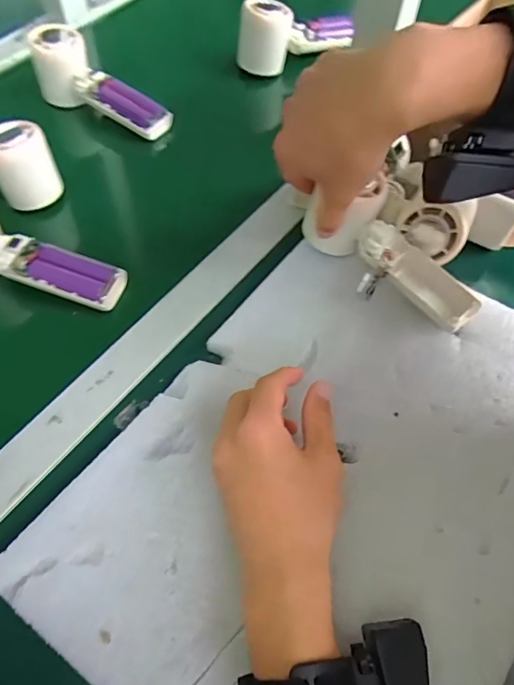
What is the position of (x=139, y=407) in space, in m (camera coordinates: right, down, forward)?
(-0.090, 0.054, 0.331)

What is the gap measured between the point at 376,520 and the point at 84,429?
218 millimetres

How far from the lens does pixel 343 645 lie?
224 mm

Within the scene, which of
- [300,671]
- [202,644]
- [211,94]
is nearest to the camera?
[300,671]

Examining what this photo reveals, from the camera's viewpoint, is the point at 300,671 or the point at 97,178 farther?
the point at 97,178

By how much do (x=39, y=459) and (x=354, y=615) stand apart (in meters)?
0.238

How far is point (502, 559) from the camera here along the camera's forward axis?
263mm

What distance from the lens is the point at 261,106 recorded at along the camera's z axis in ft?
2.160

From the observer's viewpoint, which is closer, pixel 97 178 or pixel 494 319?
pixel 494 319

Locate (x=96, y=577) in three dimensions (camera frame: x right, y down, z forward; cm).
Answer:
(-9.9, 14.6, 24.3)

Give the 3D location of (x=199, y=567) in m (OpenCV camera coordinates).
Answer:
(-0.035, 0.141, 0.249)

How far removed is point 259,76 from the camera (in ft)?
2.078

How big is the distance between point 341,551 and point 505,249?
330mm

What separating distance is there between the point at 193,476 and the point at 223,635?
103 mm

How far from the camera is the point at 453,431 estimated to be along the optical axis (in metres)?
0.326

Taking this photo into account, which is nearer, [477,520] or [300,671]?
[300,671]

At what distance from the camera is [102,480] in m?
0.282

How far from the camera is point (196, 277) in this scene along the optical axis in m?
0.416

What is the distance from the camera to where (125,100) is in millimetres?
547

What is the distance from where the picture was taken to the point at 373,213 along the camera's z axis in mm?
404

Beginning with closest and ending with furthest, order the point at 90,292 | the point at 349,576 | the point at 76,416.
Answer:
the point at 349,576, the point at 76,416, the point at 90,292

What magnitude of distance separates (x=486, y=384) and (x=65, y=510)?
31.7 centimetres

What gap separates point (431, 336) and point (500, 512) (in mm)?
148
